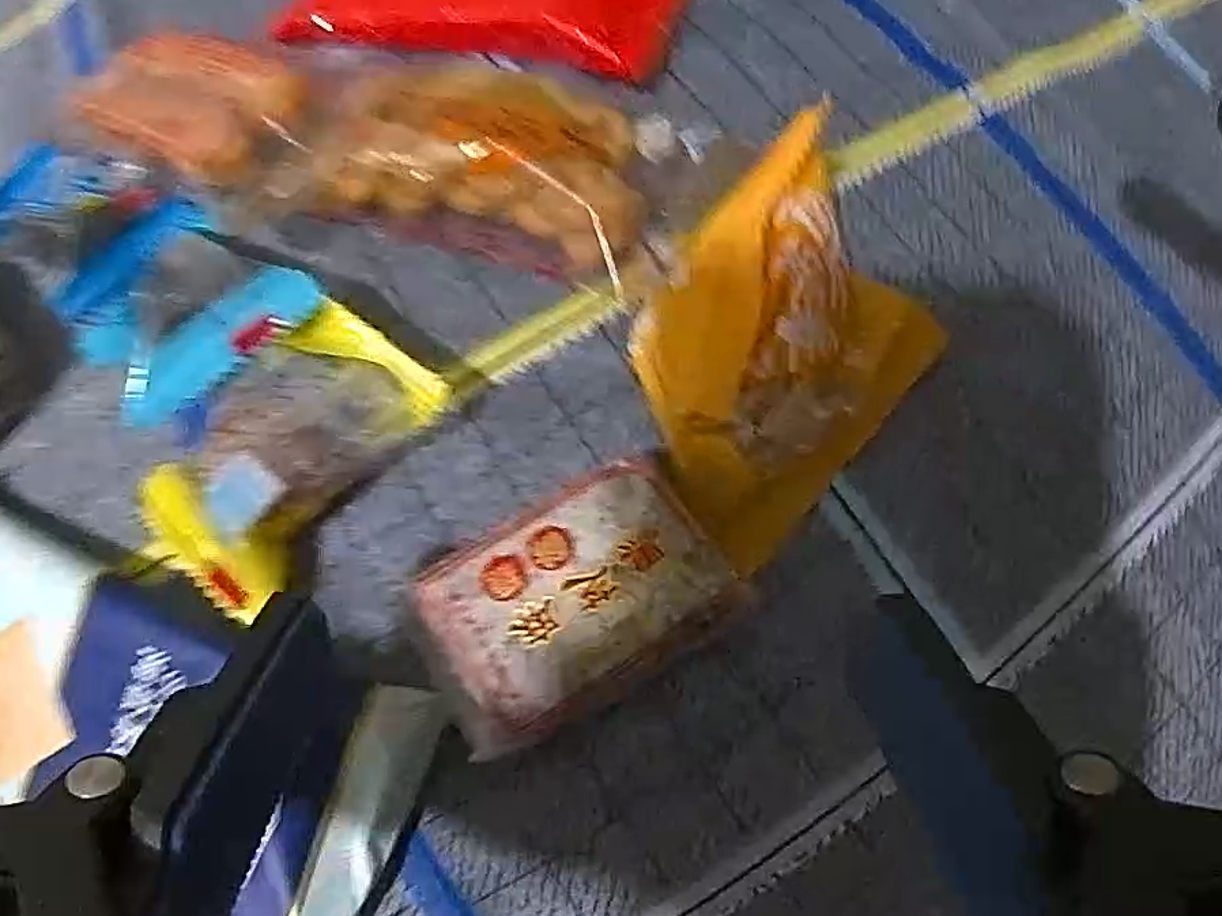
The small snack at (542, 622) measures 3 cm across.
The actual length of the small snack at (542, 622) is close to 5 cm.
The camera is separated from the yellow snack packet at (769, 358) by 13 cm.
The depth of the small snack at (542, 622) is 12 cm.
The Euclidean distance from the small snack at (542, 622) to the yellow snack packet at (769, 358) measures 5 cm.
